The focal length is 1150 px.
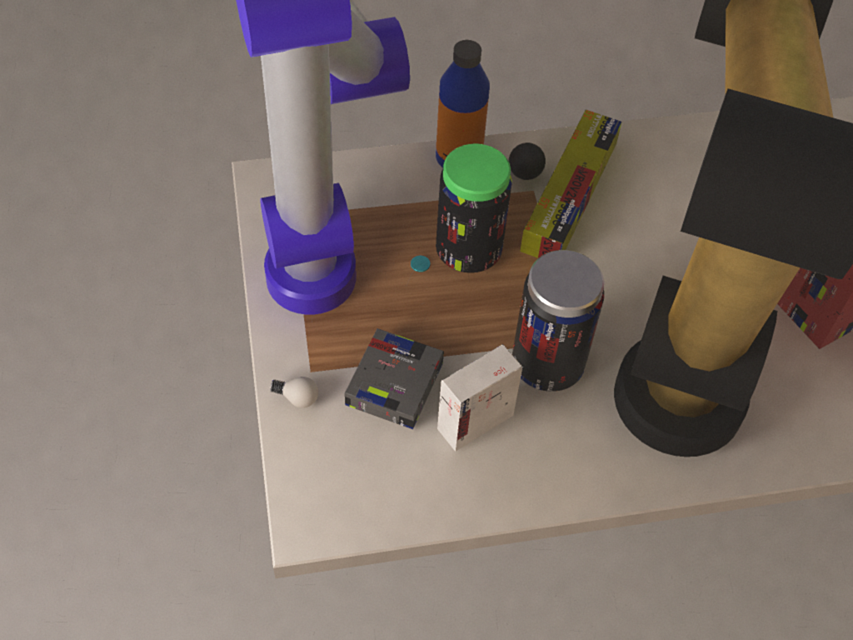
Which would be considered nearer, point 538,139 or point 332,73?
point 332,73

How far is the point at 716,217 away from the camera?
2.452 ft

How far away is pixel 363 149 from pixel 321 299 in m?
0.243

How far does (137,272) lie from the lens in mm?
2063

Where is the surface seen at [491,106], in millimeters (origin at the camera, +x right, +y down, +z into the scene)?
(130, -432, 2326)

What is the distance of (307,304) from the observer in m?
1.203

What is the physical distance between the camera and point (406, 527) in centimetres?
108.9

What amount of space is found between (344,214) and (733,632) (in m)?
0.979

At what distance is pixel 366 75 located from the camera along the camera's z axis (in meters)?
1.109

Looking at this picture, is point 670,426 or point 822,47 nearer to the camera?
point 670,426

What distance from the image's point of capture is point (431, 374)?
115.6 centimetres

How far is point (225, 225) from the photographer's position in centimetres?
213.0

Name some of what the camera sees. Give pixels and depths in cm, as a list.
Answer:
- bottle (462,101): 124.7 cm

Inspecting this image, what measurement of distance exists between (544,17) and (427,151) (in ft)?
4.047

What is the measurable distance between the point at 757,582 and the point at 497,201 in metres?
0.910

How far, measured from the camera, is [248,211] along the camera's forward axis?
51.18 inches

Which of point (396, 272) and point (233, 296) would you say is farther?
point (233, 296)

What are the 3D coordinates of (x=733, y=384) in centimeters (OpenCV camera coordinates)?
(27.8, 5.8, 104.2)
